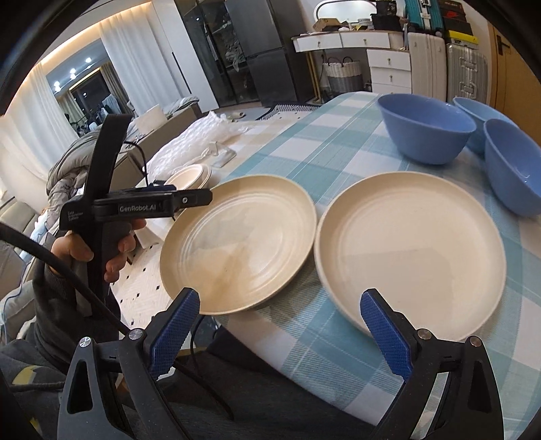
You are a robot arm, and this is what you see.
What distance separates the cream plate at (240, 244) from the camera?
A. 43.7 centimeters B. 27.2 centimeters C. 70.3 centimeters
B
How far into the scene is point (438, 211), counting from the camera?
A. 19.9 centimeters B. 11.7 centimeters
A
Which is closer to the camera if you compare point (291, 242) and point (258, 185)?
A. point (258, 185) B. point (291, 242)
B
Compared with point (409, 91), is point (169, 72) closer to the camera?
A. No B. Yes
A
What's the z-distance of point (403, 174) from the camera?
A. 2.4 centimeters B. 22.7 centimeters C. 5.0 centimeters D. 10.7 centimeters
B
